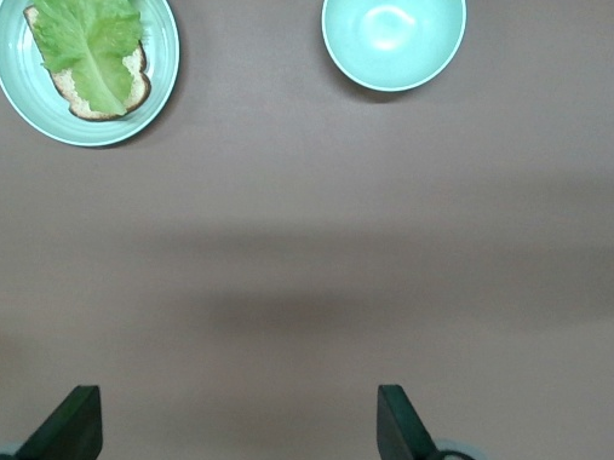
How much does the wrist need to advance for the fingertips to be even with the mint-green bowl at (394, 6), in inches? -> ~13.3 in
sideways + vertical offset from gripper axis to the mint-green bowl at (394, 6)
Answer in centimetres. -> 13.7 cm to the right / 25.1 cm up
